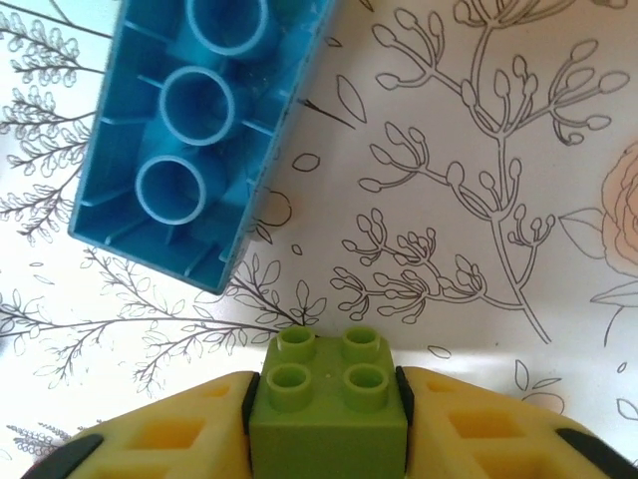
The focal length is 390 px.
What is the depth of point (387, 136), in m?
0.088
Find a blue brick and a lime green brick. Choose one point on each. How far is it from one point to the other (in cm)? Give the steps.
Blue brick: pixel (199, 130), depth ≈ 7.2 cm
Lime green brick: pixel (329, 429), depth ≈ 7.5 cm
Gap in the image plane ≈ 6.2 cm
Depth gap = 7.5 - 7.2 = 0.3 cm
Total distance = sqrt(gap in the image plane^2 + depth gap^2) = sqrt(6.2^2 + 0.3^2) = 6.2 cm
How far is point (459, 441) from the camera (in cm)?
6.0
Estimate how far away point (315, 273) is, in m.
0.100
